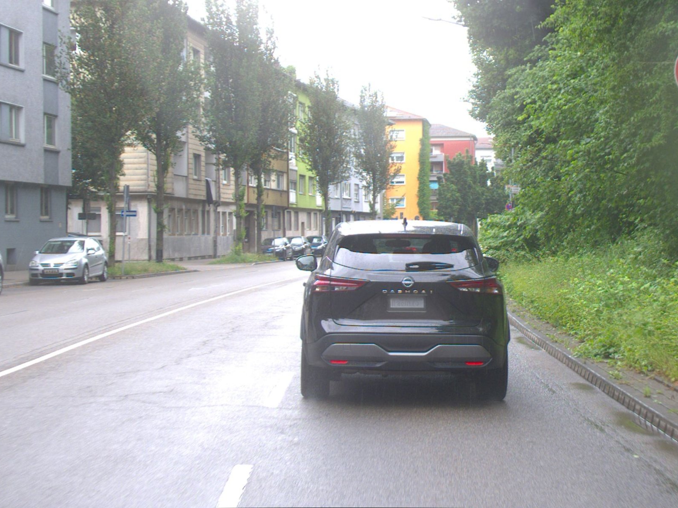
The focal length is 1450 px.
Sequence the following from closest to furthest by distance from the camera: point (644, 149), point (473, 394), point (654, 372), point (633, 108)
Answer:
point (473, 394) < point (654, 372) < point (633, 108) < point (644, 149)

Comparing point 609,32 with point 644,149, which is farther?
point 644,149

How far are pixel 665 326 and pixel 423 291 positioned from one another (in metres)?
3.35

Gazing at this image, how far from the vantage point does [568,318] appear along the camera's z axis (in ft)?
66.5

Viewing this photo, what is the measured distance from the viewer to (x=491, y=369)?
11.6m

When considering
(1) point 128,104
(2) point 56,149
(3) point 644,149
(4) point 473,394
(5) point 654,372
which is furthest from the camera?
(2) point 56,149

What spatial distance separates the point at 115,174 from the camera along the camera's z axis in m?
61.9

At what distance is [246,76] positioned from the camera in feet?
243

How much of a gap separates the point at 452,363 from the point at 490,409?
65cm

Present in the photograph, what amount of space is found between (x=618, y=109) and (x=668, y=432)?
32.0 feet

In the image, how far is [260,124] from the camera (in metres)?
74.6

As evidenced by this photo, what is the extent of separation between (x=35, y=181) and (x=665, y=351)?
138ft

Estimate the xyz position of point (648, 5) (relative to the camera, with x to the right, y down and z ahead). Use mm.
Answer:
(4194, -3354, 19704)

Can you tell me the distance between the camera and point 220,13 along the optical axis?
244 ft

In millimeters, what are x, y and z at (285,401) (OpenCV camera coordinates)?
(-475, 1307, 12958)

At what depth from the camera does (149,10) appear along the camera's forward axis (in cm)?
5195

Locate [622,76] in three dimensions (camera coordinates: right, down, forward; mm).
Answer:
(4295, -2678, 22015)

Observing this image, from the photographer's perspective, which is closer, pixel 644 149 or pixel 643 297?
pixel 643 297

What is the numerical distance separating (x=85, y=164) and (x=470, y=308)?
48728mm

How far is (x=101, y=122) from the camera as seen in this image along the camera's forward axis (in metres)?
51.4

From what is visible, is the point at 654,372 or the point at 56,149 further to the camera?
the point at 56,149

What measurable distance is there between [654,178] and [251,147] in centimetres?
5227

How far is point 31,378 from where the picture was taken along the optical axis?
14610 millimetres
